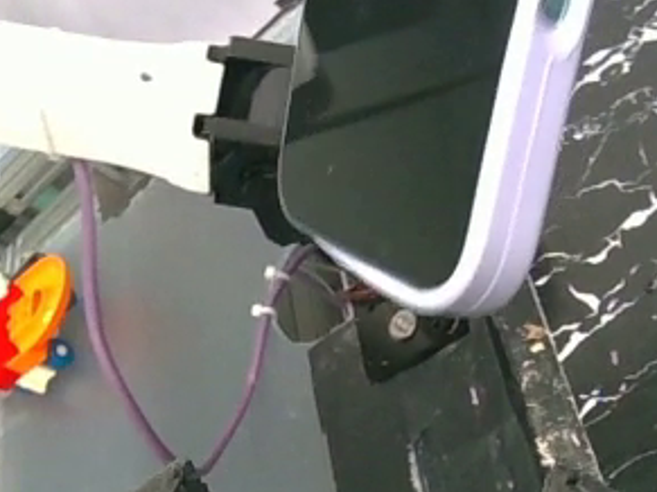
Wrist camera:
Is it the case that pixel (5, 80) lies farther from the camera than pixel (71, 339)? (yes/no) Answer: no
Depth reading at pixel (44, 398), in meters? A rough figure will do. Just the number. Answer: 0.79
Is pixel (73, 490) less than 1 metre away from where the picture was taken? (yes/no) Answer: yes
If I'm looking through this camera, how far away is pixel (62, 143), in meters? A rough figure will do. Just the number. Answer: 0.48
